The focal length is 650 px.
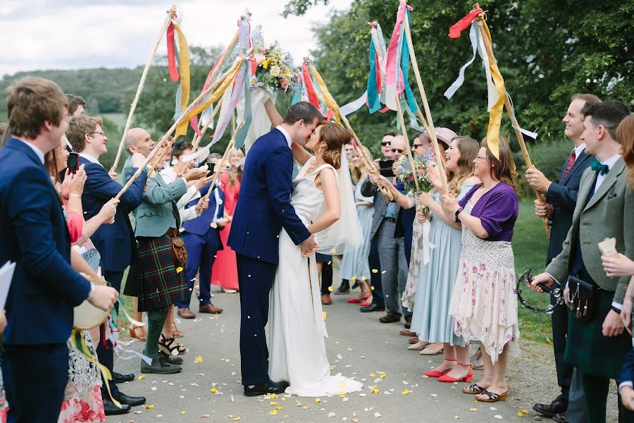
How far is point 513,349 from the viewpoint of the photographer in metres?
5.71

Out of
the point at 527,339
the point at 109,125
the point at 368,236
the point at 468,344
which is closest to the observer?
the point at 468,344

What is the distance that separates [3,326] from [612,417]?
455cm

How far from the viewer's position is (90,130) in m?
5.36

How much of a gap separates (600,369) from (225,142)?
44937 millimetres

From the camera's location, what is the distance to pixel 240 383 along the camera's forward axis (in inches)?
241

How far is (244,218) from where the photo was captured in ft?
18.9

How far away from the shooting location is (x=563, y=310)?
5406mm

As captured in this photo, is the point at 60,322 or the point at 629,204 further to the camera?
the point at 629,204

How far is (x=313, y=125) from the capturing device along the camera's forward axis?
5902 millimetres

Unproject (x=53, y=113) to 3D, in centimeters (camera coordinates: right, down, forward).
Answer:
(-123, -46, 303)

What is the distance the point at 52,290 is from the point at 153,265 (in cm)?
337

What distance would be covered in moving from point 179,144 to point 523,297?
560 cm

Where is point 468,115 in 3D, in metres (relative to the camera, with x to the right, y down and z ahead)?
(3.55, -2.26, 15.20)

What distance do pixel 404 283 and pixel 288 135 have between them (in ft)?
11.9

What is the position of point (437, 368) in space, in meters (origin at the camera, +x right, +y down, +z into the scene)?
(1.20, 1.56, 6.44)

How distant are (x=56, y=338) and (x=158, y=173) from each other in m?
3.82

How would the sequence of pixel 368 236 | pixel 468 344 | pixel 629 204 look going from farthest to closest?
pixel 368 236 > pixel 468 344 > pixel 629 204

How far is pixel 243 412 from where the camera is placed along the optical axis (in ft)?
17.4

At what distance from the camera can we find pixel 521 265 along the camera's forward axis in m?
13.1

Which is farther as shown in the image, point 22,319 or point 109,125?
point 109,125

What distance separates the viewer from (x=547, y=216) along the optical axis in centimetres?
568
